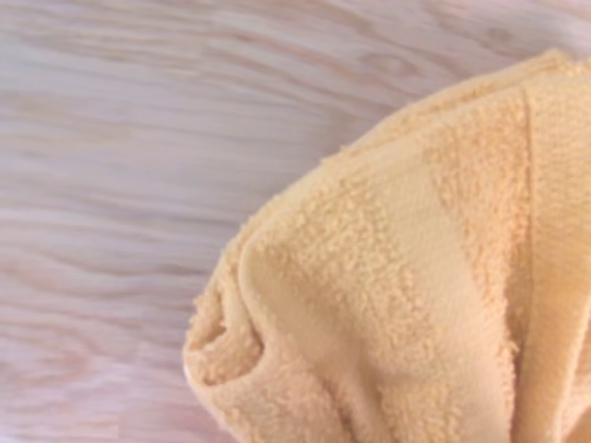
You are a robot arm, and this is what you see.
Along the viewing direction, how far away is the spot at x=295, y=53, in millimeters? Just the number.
186
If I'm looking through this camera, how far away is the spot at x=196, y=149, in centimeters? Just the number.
18.2
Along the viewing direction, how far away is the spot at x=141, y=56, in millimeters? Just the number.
180
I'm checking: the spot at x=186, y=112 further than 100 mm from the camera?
yes
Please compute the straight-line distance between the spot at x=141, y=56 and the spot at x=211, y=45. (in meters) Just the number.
0.023
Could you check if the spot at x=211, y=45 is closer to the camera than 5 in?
no
